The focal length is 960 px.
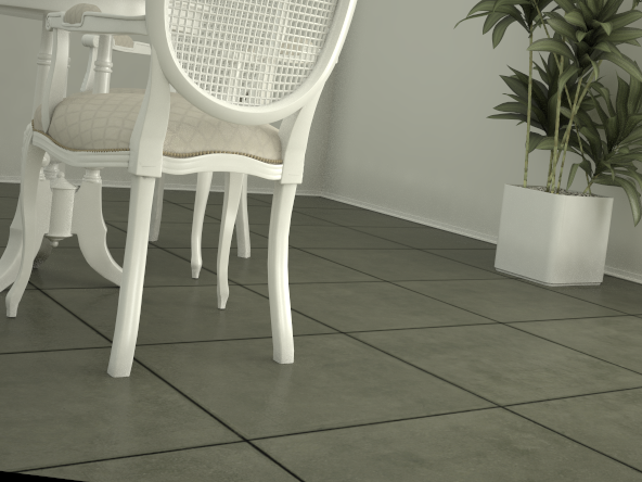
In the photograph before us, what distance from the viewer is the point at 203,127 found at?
2063mm

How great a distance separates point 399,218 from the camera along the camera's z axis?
5274 millimetres

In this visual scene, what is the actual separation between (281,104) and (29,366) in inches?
29.3

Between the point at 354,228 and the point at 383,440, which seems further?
the point at 354,228

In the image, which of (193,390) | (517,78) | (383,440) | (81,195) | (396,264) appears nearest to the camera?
(383,440)

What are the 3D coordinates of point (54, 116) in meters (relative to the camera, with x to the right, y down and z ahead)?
(-0.60, -0.28, 2.20)

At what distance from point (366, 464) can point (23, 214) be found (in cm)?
112

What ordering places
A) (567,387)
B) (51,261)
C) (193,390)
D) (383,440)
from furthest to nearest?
(51,261) → (567,387) → (193,390) → (383,440)

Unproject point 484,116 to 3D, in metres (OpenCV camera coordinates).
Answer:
(0.83, -0.63, 4.78)

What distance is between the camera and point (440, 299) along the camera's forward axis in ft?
10.4

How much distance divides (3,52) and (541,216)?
9.31ft

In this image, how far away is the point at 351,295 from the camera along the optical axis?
10.1 ft

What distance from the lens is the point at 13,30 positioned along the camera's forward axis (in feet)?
15.9

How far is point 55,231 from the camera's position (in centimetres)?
274

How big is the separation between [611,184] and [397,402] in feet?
6.79

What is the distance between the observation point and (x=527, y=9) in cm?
384

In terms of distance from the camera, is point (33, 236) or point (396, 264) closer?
point (33, 236)

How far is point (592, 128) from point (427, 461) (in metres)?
2.39

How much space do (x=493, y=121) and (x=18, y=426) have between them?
3.43m

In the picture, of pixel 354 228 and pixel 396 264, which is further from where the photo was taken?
pixel 354 228

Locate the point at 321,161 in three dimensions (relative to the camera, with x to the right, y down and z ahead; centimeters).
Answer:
(0, -50, 598)

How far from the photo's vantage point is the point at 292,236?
4205 mm

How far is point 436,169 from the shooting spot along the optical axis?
201 inches
